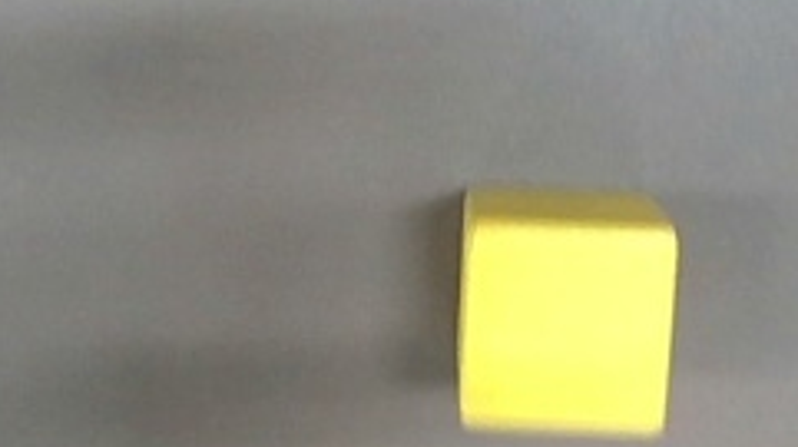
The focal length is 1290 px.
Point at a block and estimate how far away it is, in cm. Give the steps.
Location: (567, 309)
Opposite edges: (453, 307), (675, 317)
Span in the image = √((675 - 453)² + (317 - 307)²) = 222 px
Actual span ≈ 5.1 cm
Distance from the camera = focal length · actual span / span in the image = 1290 · 5.1 / 222 = 29.6 cm
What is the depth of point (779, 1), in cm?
33.0
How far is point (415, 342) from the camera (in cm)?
35.2
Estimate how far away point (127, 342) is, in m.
0.35
